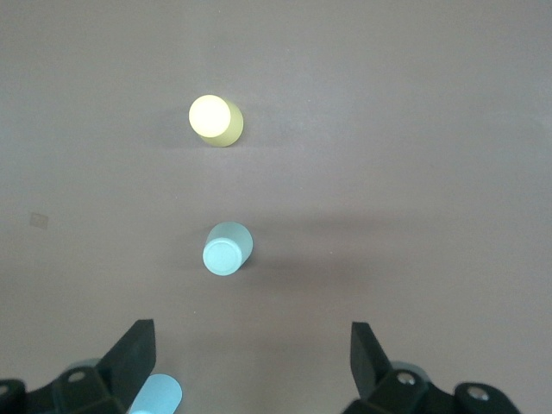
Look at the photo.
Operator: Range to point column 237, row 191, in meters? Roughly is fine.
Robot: Depth: 0.55 m.
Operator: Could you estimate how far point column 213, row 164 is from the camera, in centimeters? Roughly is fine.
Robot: 54 cm, roughly.
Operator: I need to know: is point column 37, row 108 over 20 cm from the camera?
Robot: Yep
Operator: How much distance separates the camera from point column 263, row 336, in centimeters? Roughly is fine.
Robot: About 58 cm from the camera.
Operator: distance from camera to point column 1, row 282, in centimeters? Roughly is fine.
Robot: Roughly 57 cm.
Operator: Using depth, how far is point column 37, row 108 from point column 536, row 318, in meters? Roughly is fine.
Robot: roughly 0.91 m
